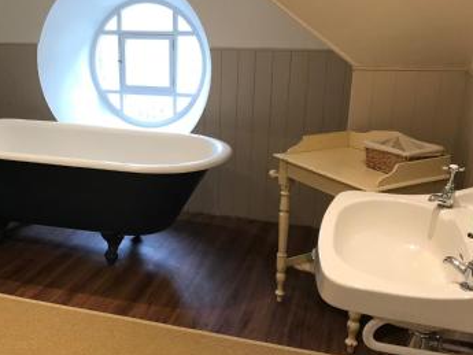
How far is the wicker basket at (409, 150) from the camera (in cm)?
233.0
